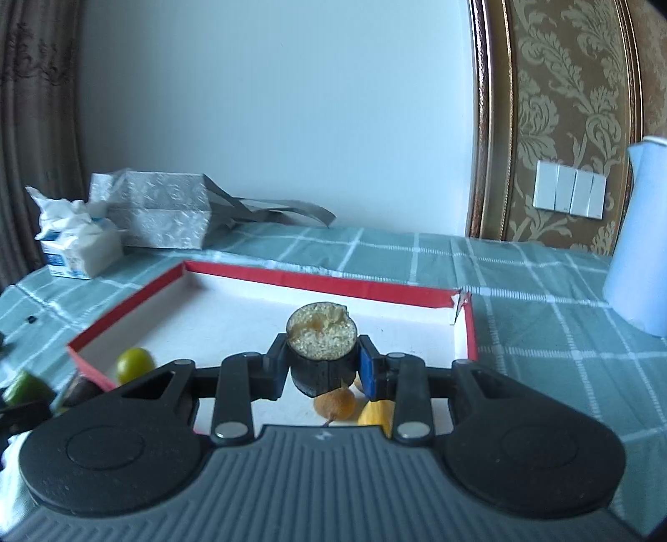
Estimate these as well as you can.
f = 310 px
please estimate depth for the point at <370, 412>
a) 24.1 cm
b) 11.3 cm
c) 16.5 cm

c

What's the straight distance from the point at <538, 150> over to the point at <138, 167>?
a) 203.7 cm
b) 104.2 cm
c) 53.4 cm

b

distance camera the point at <178, 239>
a) 45.3 cm
b) 98.4 cm
c) 213.5 cm
d) 463.3 cm

a

